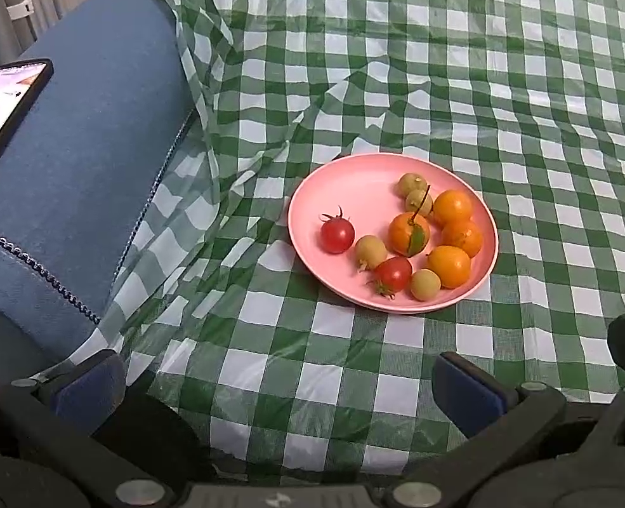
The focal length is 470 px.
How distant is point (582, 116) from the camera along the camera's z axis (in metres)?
0.582

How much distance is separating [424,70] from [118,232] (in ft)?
1.609

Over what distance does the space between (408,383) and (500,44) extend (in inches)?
20.84

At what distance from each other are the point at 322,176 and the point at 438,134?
0.591 feet

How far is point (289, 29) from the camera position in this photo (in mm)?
623

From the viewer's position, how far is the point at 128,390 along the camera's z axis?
338 mm

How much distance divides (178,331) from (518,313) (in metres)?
0.292

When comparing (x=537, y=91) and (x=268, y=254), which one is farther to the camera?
(x=537, y=91)

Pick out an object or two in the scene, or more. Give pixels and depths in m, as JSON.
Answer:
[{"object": "blue armrest", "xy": [72, 173], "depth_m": 0.314}, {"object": "pink plate", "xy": [344, 191], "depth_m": 0.475}, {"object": "checked cloth", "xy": [547, 71], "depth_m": 0.603}]

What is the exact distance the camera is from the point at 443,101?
0.596m

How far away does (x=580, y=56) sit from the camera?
593mm

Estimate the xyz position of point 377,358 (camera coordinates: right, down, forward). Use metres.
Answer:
(0.052, 0.083, 0.367)

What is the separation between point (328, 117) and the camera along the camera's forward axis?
1.851 ft

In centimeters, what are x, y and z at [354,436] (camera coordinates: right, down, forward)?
(3.2, 13.6, 33.2)

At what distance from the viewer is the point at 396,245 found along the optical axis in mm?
417

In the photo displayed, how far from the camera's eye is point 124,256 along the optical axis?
37.4 centimetres

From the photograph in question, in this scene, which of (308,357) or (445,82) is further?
(445,82)

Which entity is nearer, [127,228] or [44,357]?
[44,357]
